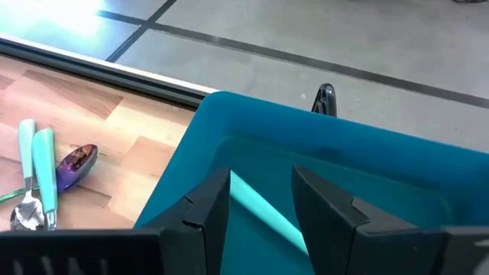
Q: Is the gap between the fingertips and the teal bin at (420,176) smaller than 10cm?
A: no
Q: In gripper coordinates, how is the pale blue spoon handle at (245,195) offset from the fingertips, in cm? Leave out the unit. Count right and down and forward as positive.
A: [-0.9, +8.0, +10.9]
Q: how far r the fingers from the teal handle at (43,140)
Measure in cm. Leave out the unit.
A: 29.6
